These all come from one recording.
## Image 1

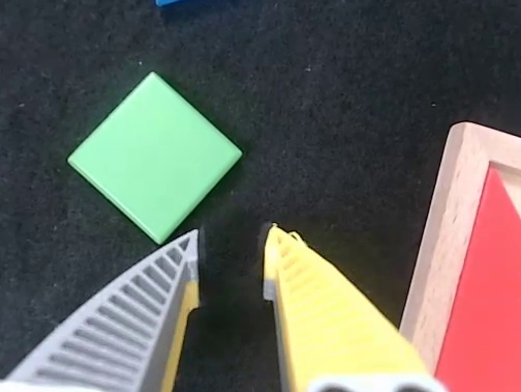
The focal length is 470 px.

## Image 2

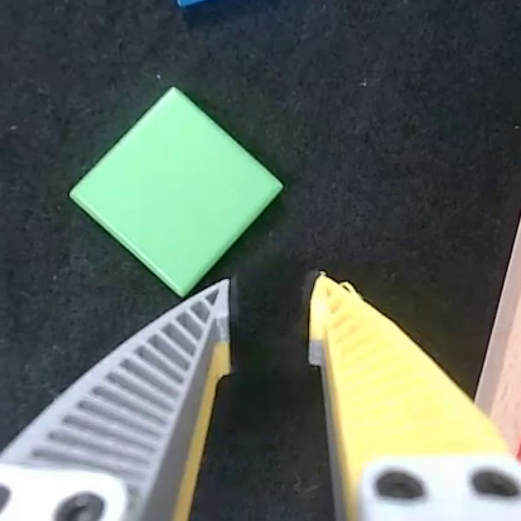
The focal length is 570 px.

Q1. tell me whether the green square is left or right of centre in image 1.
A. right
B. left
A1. B.

